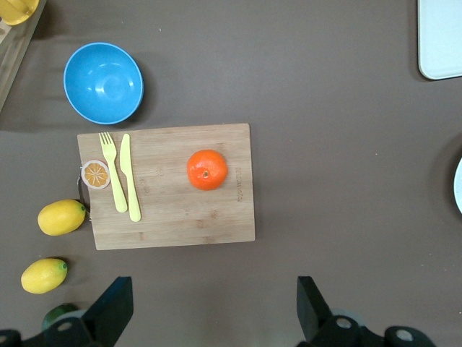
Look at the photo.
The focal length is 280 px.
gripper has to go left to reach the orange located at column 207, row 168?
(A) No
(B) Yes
(B)
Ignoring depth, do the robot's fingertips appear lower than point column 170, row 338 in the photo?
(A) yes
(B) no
(B)
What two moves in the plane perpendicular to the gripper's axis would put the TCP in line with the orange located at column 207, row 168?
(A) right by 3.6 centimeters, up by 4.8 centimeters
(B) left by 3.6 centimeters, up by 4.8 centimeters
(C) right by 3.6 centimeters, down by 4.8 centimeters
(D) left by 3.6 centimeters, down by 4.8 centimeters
(B)
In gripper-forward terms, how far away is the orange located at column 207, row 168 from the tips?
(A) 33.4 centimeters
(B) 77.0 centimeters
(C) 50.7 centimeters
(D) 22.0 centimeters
(A)
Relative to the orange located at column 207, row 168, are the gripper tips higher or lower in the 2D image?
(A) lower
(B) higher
(A)
